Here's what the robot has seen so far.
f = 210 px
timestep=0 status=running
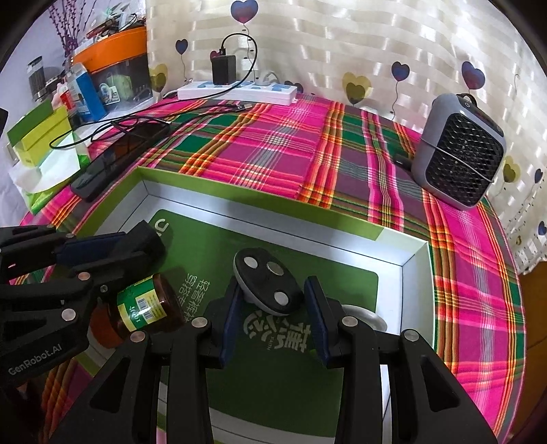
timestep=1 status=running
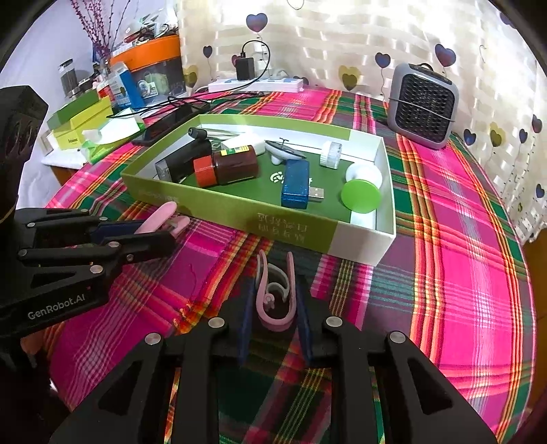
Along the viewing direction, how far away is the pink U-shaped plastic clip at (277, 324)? 3.9 inches.
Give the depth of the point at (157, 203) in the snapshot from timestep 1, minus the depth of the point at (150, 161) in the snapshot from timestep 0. -1.5 inches.
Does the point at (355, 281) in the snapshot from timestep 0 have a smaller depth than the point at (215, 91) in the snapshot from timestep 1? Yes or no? Yes.
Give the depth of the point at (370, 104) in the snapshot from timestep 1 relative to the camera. 15.5 inches.
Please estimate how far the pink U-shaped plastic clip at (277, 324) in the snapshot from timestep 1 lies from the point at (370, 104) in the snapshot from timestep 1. 19.9 inches.
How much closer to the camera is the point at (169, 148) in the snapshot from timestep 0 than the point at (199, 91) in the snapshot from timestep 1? 11.1 inches.
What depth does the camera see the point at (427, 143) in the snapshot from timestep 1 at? 10.0 inches.
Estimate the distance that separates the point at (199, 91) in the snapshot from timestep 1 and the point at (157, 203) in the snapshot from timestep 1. 20.7 inches.
